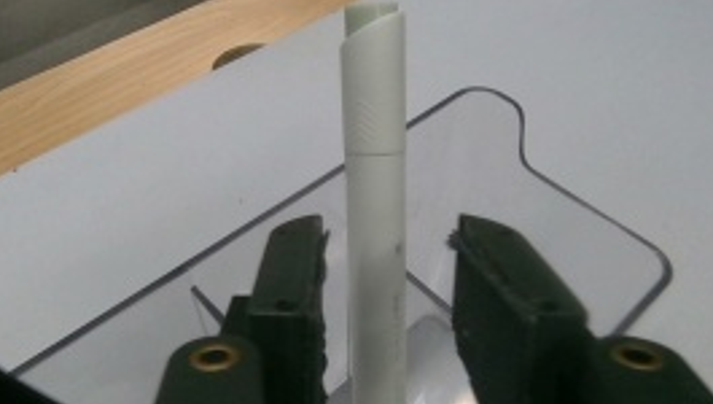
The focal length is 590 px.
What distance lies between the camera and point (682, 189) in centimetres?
26.9

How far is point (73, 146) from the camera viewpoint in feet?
0.898

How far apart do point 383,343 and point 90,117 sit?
0.273 meters

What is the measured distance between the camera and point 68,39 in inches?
57.52

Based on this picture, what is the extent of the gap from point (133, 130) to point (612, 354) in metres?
0.260

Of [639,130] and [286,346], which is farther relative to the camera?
[639,130]

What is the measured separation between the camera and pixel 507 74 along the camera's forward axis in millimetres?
326

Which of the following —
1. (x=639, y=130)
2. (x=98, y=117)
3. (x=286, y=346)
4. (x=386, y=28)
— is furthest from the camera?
(x=98, y=117)

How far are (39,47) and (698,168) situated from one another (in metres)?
1.540

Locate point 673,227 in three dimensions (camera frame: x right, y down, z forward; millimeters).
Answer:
(135, 11, 253)

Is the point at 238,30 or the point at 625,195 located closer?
the point at 625,195

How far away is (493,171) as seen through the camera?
0.150m

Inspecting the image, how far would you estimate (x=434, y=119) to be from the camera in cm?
13.8

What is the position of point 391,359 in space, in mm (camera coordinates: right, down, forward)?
(7, 31, 113)

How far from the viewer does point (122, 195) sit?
25.4cm

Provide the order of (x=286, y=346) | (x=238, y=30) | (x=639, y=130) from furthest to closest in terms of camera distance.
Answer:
(x=238, y=30), (x=639, y=130), (x=286, y=346)

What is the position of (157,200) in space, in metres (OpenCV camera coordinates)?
(-0.087, 0.000, 0.253)

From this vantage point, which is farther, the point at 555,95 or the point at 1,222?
the point at 555,95

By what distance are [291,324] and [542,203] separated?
3.62 inches

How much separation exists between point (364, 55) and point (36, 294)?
0.595 ft

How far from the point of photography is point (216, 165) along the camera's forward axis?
0.269 meters

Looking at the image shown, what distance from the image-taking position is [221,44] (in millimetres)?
376

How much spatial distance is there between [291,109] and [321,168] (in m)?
0.046
